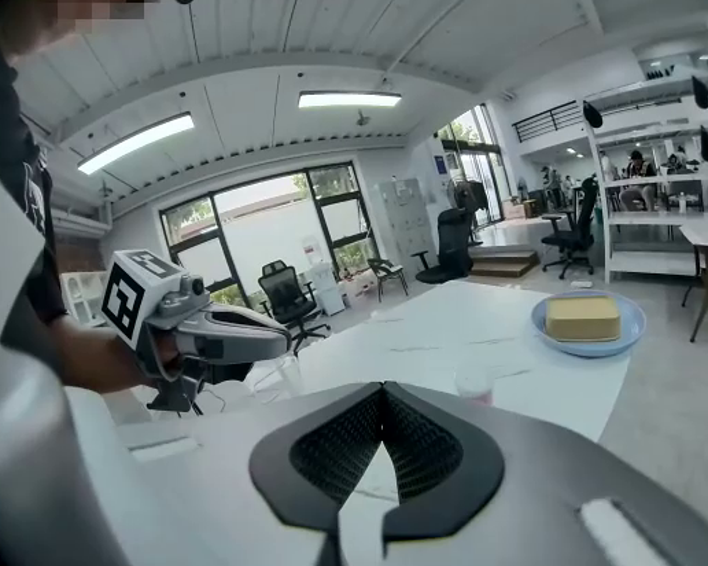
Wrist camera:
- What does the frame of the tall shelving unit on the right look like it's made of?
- It looks like it's made of white-painted metal.
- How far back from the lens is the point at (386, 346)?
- 2 feet
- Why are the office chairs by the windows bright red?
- They're black, not red.
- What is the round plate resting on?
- The white table
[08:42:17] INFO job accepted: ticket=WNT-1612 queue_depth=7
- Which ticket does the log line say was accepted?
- The accepted ticket is WNT-1612.
